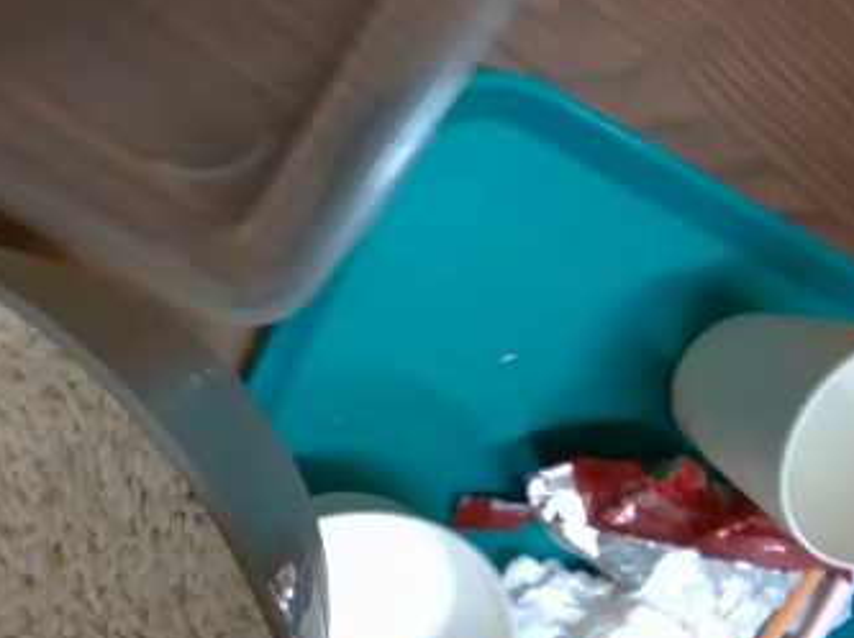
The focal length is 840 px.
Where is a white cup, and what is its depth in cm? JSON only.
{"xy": [852, 416], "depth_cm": 29.8}
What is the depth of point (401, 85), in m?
0.192
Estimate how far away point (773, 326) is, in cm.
28.5
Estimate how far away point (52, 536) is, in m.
0.125
